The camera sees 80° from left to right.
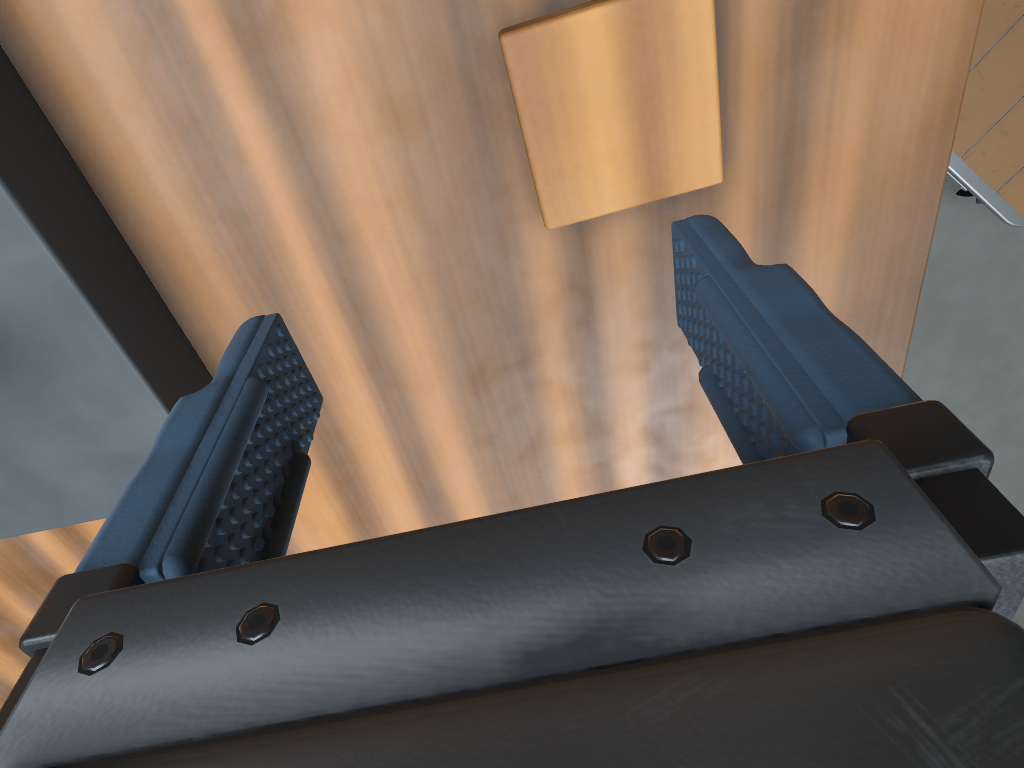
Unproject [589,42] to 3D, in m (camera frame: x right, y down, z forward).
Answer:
(0.025, -0.112, 0.200)

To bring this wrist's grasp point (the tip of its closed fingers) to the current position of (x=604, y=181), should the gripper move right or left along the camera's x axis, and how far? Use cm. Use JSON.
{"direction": "right", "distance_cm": 4.2}

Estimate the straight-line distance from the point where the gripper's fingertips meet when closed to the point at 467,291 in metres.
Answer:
0.118

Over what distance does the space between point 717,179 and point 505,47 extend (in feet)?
0.300

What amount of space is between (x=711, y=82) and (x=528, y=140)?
2.57 inches

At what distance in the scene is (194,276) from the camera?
255 mm

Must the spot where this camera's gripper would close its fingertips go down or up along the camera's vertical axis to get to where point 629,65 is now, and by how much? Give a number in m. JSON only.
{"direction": "up", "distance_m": 0.090}

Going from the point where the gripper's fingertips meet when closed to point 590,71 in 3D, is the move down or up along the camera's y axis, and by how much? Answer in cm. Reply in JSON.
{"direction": "up", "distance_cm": 8.8}

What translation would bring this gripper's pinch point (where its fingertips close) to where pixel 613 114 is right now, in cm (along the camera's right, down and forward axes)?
(4.3, -7.8, 6.1)

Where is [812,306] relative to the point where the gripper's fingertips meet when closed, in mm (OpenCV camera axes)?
(58, 4, -50)

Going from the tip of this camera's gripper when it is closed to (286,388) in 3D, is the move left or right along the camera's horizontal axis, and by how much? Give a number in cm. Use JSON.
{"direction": "left", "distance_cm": 4.6}

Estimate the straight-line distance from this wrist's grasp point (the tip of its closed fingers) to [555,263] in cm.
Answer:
11.8

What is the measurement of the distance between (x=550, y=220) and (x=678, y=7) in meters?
0.080

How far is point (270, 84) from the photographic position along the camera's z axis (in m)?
0.214

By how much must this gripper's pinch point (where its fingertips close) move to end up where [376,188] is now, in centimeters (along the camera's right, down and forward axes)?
(-4.6, -5.9, 8.6)

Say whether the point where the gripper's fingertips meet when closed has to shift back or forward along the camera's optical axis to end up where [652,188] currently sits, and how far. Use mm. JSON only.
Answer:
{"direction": "forward", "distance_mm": 78}

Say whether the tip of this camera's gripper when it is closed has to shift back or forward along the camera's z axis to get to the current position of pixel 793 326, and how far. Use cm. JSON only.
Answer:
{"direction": "back", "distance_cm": 5.3}

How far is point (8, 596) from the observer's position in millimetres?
371

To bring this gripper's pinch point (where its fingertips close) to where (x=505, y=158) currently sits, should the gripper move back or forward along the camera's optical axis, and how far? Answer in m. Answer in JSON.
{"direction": "forward", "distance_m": 0.082}

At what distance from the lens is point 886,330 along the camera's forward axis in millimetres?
293
